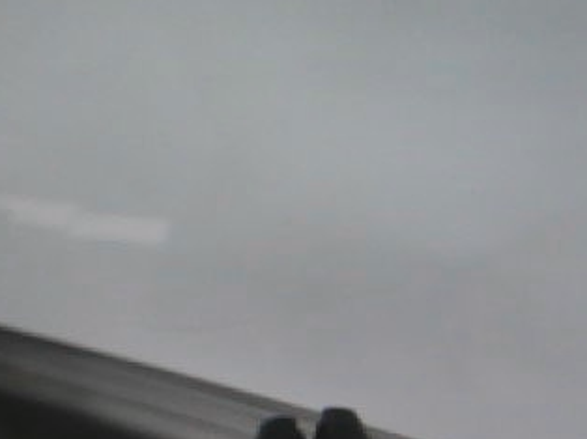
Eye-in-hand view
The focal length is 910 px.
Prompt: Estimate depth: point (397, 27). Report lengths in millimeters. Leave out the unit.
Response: 206

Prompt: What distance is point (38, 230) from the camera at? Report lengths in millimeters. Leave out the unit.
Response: 247

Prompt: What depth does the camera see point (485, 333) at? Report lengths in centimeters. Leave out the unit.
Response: 20.0

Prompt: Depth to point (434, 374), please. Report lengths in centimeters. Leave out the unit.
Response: 20.5

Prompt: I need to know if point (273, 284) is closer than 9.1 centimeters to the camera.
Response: nope

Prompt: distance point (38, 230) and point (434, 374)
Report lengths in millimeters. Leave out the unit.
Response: 113

